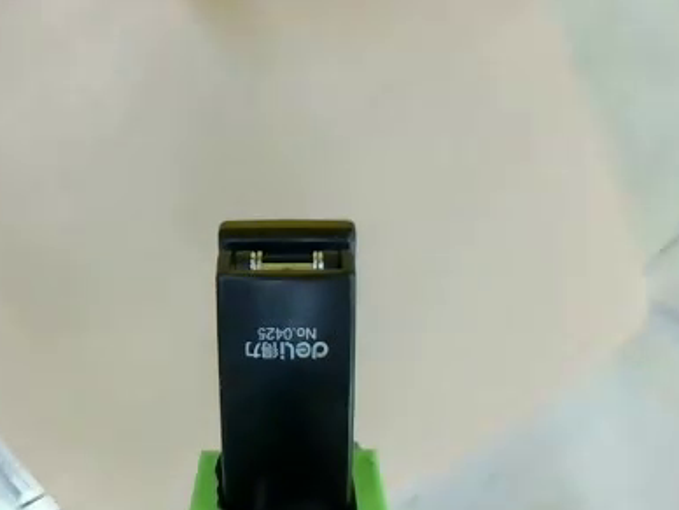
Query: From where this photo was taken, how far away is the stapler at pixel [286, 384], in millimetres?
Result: around 112 millimetres
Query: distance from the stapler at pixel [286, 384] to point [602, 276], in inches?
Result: around 21.1 inches
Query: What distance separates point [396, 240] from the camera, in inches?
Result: around 20.6 inches
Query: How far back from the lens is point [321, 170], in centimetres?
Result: around 49.6 centimetres
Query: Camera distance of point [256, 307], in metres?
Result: around 0.111 metres
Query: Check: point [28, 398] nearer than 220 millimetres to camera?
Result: no
